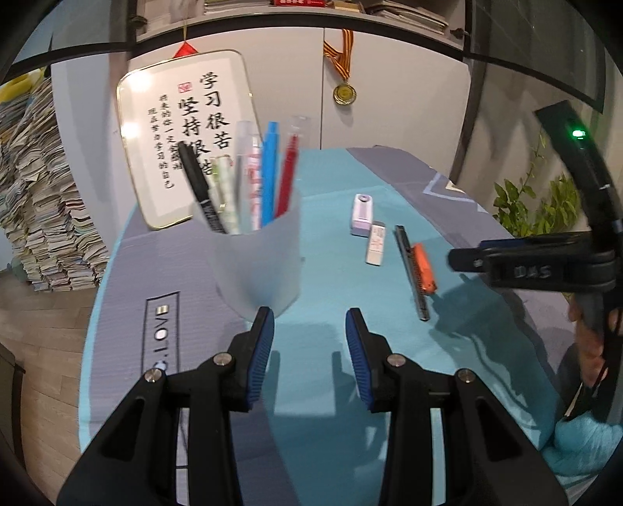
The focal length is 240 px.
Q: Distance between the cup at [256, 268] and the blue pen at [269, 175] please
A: Roughly 6.7 cm in a straight line.
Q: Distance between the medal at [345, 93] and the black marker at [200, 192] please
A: Roughly 57.0 cm in a straight line.
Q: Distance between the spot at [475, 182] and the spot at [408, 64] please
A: Roughly 54.0 cm in a straight line.
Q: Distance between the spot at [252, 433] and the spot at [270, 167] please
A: Roughly 18.6 cm in a straight line.
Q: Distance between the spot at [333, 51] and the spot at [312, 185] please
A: Roughly 42.2 cm in a straight line.
